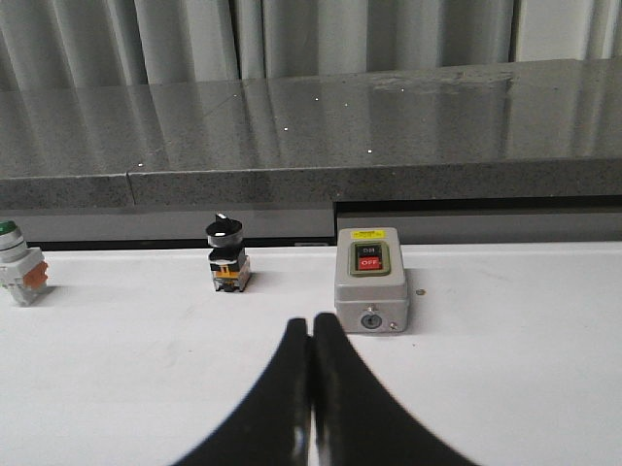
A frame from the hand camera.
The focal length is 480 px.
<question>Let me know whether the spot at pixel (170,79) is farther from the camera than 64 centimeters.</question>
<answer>yes</answer>
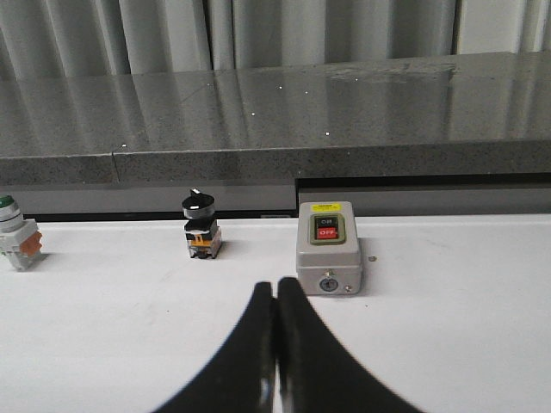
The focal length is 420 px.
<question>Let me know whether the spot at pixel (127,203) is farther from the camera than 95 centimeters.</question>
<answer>no</answer>
